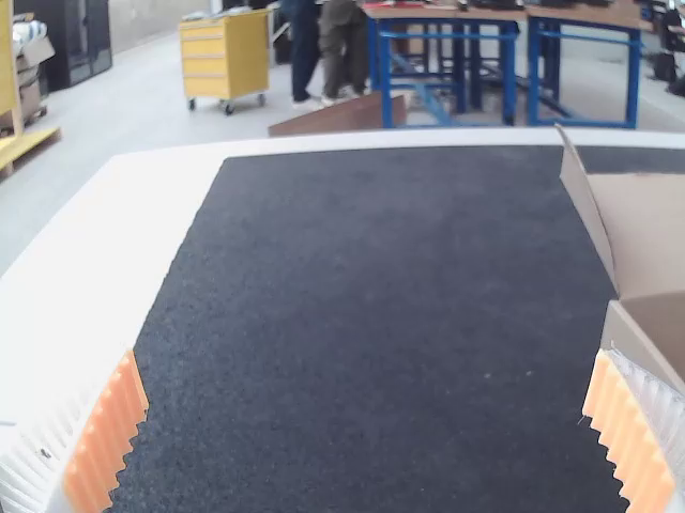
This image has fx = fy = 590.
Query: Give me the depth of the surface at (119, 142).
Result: 123.2 in
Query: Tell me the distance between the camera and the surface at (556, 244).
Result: 22.1 in
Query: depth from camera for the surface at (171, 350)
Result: 17.1 in
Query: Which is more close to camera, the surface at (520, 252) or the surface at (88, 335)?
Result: the surface at (88, 335)
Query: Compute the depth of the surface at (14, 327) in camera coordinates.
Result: 18.4 in
